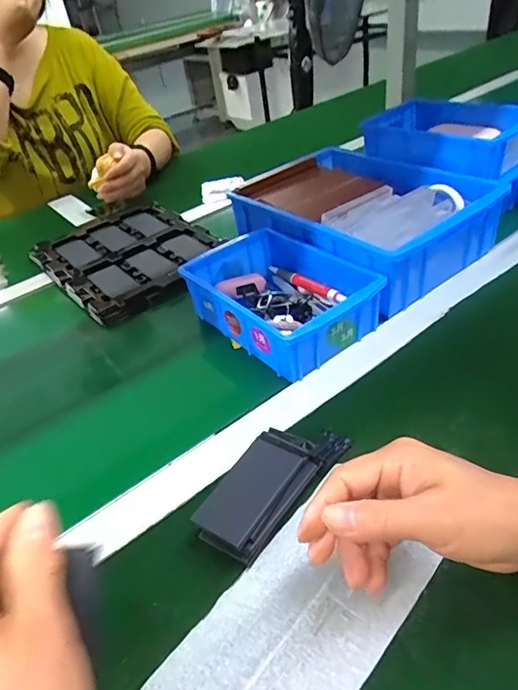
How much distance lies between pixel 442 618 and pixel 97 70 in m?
1.040

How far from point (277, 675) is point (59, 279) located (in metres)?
0.564

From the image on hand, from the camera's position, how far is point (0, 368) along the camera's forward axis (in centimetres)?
57.9

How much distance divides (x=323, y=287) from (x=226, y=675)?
0.383m

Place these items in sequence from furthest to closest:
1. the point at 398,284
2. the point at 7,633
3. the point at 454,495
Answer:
the point at 398,284, the point at 454,495, the point at 7,633

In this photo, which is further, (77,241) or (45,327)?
(77,241)

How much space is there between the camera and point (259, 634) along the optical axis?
303mm

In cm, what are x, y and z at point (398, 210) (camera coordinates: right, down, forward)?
(16.9, -16.3, 60.1)

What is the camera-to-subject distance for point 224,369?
0.562 m

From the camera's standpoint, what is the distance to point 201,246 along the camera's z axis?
27.86 inches

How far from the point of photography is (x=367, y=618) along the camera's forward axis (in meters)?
0.303

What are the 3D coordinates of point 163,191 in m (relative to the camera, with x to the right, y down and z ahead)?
(-0.208, -0.334, 1.083)

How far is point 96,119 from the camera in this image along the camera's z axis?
38.80 inches

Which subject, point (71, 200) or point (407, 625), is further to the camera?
point (71, 200)

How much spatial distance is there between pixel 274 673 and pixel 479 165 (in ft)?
1.886

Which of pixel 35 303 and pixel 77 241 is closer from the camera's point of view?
pixel 35 303

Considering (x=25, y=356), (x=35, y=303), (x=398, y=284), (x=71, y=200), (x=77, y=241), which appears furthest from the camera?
(x=71, y=200)

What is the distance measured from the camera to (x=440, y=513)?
24.3 centimetres

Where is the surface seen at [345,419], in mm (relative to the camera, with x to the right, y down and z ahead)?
(117, 101, 667)

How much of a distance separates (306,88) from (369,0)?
1.246 m

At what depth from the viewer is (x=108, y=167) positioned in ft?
2.648

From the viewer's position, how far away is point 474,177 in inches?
24.19

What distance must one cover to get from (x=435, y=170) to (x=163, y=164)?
600mm
